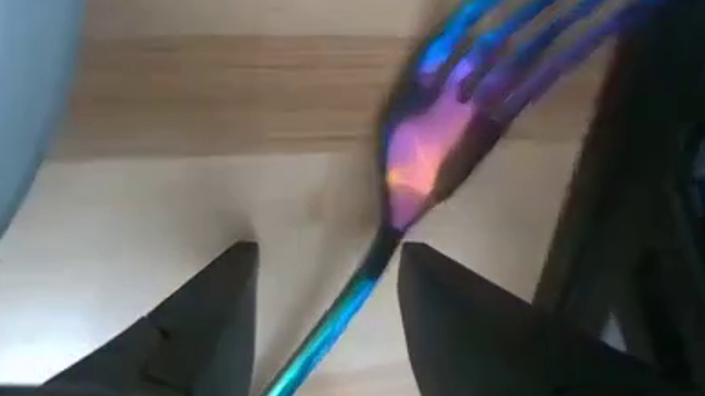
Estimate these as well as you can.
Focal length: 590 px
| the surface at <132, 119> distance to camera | 0.096 m. |
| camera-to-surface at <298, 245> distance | 0.121 m. |
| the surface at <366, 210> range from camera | 0.122 m. |
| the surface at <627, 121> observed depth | 0.122 m. |
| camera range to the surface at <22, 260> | 0.102 m. |
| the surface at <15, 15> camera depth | 0.068 m. |
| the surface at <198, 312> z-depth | 0.074 m. |
